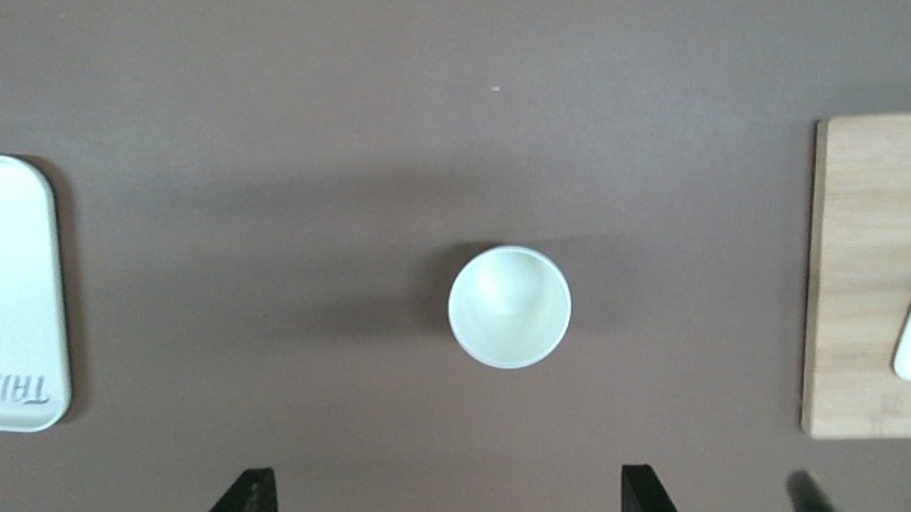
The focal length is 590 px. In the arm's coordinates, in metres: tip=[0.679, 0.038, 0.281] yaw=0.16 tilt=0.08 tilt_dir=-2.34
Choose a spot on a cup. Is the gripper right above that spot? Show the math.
Cup: at (508, 308)
Going straight down, the gripper lands at: (491, 282)
Gap right in the picture ≈ 0.012 m
Gap up in the picture ≈ -0.021 m
Picture right, in the arm's axes = (cos(yaw), sin(yaw)) = (cos(0.16), sin(0.16)) = (0.987, 0.159)
Picture up, in the arm's axes = (-sin(yaw), cos(yaw)) = (-0.159, 0.987)
Move = gap right × picture right + gap up × picture up = 0.012 × (0.987, 0.159) + (-0.021) × (-0.159, 0.987) = (0.015, -0.019) m
Target = tip + move = (0.679, 0.038) + (0.015, -0.019) = (0.694, 0.019) m
Distance to move = √(0.015² + (-0.019)²) = 0.024 m
Lined up (within 0.02 m)? 0.024 ≥ 0.02, so no
